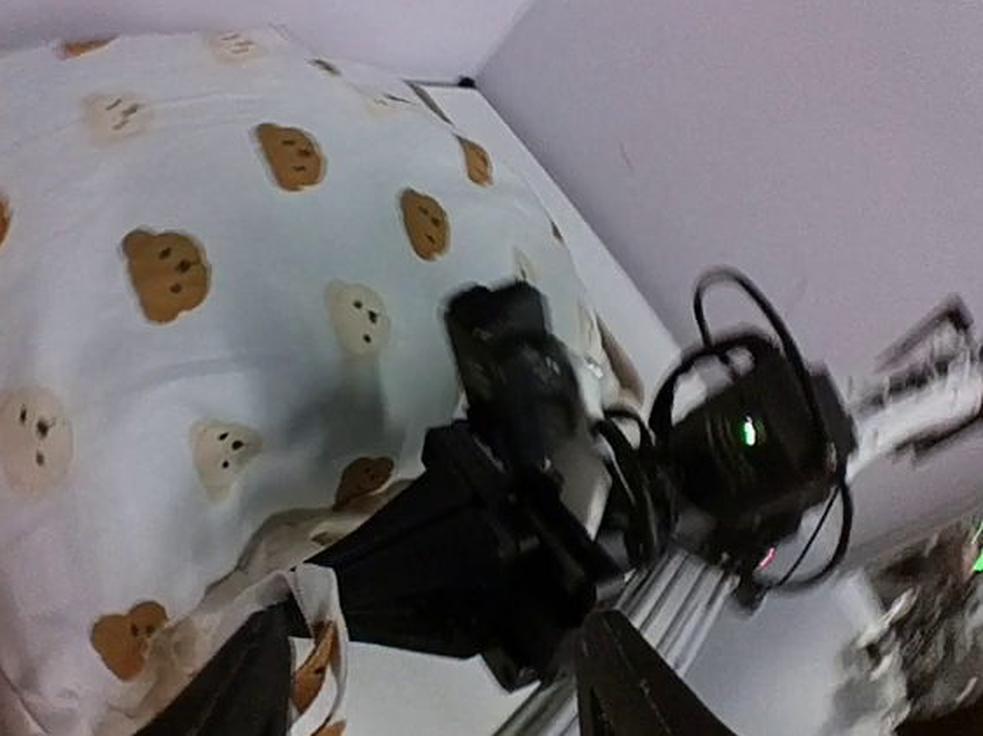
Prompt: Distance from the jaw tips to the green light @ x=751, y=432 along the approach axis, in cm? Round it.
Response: Looks like 10 cm.

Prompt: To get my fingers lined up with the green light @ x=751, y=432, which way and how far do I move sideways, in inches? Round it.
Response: From here, 4 in to the right.

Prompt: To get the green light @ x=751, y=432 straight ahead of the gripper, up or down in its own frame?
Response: It's down.

